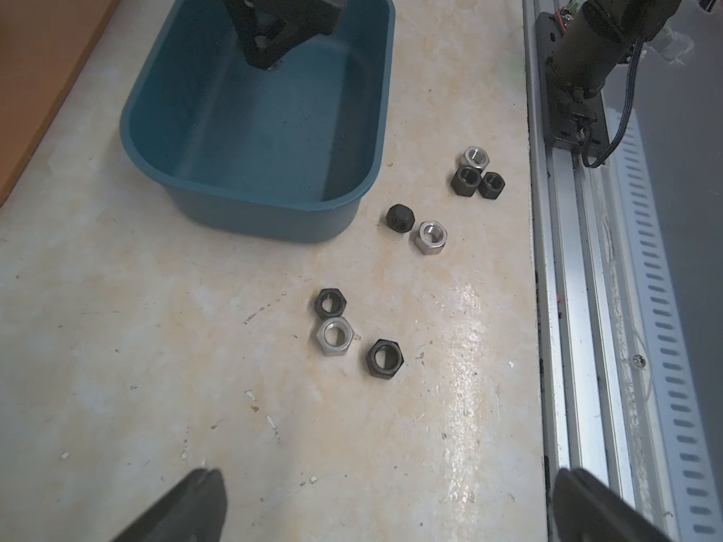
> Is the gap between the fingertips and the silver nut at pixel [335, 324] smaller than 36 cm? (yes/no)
yes
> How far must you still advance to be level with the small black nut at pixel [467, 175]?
~26.8 cm
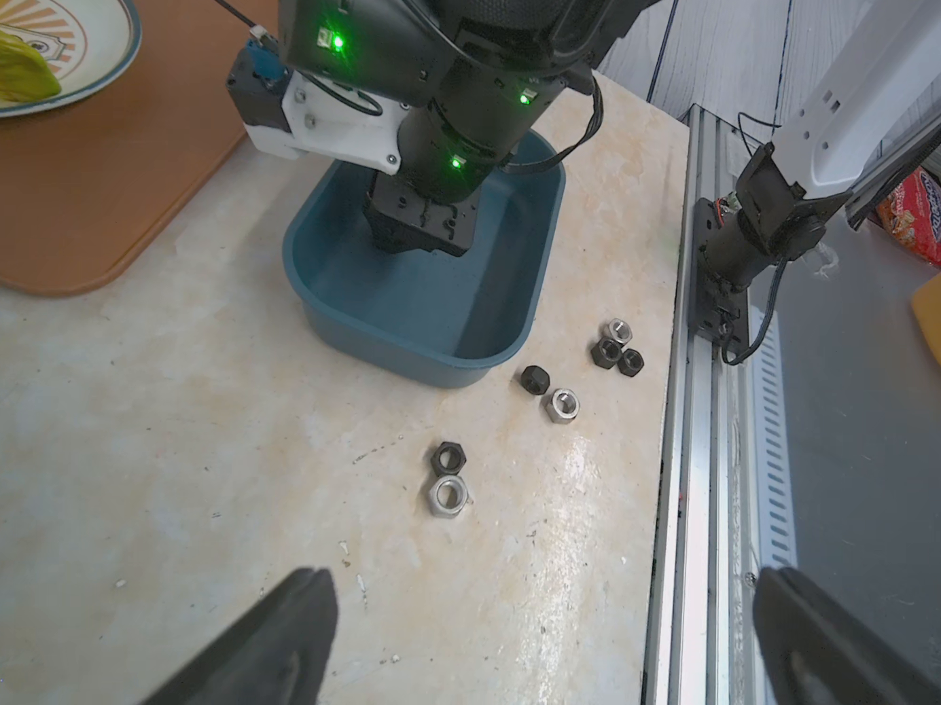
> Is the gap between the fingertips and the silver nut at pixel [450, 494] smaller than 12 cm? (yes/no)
no
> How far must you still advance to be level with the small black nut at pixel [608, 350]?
~28.9 cm
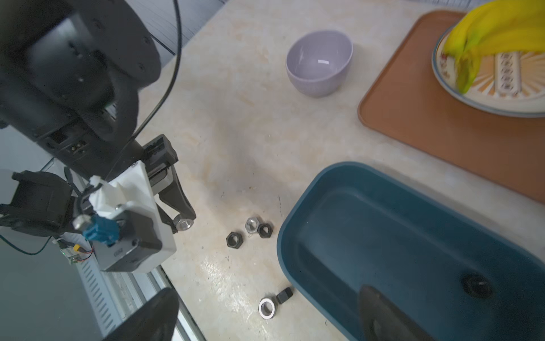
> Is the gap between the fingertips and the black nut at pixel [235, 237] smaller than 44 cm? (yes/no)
yes
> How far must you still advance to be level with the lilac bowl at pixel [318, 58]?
~37.0 cm
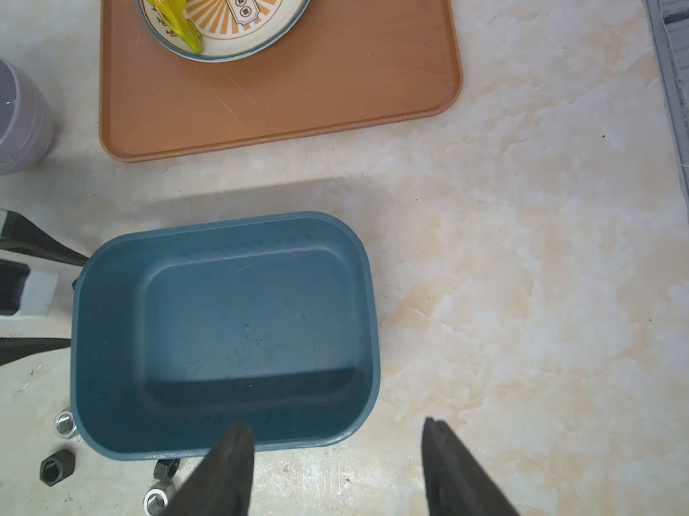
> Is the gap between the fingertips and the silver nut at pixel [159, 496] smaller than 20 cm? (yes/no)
no
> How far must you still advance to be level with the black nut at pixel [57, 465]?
~12.7 cm
